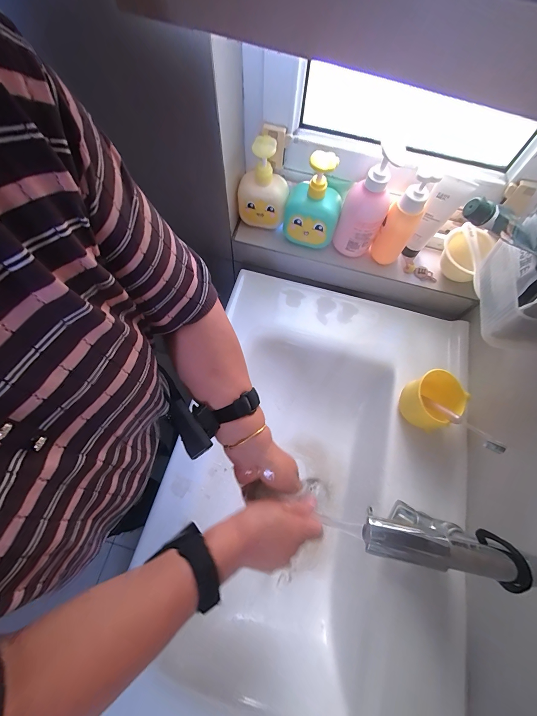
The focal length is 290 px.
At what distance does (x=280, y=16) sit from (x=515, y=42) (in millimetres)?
207

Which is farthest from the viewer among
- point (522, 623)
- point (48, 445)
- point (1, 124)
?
point (522, 623)

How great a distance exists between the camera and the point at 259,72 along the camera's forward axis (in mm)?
426

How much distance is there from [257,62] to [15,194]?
436mm

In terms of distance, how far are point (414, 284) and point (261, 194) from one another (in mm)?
354

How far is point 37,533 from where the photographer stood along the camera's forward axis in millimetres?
207

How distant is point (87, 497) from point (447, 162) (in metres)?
0.675

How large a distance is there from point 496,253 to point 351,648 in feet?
2.063

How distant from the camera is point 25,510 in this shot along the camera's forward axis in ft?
0.640

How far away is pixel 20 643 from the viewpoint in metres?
0.217

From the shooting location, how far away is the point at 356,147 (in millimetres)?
503

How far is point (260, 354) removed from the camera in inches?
25.57

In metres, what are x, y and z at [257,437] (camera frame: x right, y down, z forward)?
(-0.014, 0.102, 0.376)

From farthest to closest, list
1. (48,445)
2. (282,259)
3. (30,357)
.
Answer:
(282,259) > (48,445) > (30,357)

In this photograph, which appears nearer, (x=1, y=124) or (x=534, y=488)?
(x=1, y=124)

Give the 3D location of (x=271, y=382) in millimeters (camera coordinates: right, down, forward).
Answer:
(6, 55, 657)

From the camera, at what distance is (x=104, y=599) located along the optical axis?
25.5 cm

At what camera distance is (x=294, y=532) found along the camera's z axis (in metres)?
0.348

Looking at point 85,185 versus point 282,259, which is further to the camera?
point 282,259

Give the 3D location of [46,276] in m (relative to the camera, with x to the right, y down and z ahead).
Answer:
(-0.136, -0.050, 0.178)

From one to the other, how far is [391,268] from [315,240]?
0.168 m

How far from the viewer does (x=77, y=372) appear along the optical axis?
21.7 centimetres

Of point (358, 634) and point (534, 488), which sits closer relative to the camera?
point (534, 488)
